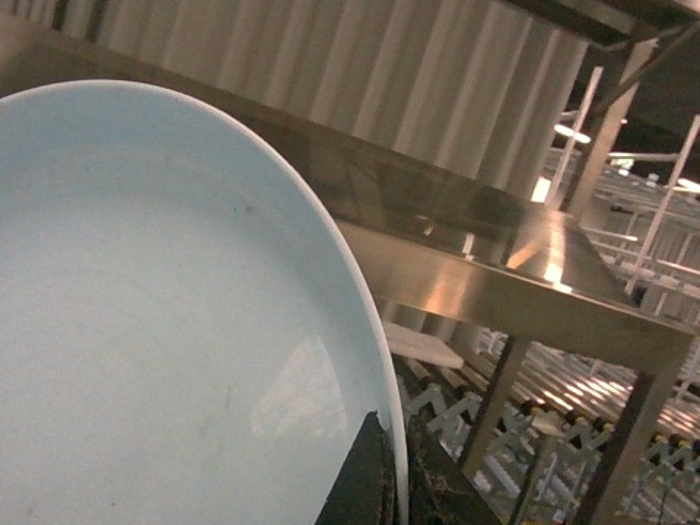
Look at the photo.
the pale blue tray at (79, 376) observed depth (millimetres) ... 132
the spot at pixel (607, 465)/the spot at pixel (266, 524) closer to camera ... spot at pixel (266, 524)
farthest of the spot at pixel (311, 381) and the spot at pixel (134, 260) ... spot at pixel (134, 260)
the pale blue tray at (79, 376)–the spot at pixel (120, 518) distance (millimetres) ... 33
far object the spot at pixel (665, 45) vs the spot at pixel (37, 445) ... spot at pixel (665, 45)
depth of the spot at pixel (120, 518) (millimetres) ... 121
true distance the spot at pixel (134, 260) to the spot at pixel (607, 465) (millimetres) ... 899
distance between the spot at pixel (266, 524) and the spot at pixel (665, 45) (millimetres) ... 1187
